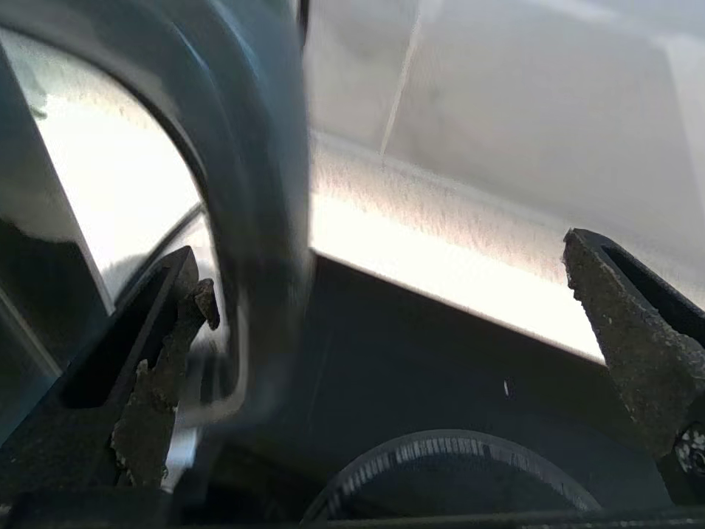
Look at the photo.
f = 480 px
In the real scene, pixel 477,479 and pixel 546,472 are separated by 38 millimeters, point to point.
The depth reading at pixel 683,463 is 76 millimeters.
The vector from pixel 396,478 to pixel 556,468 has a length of 84 millimeters.
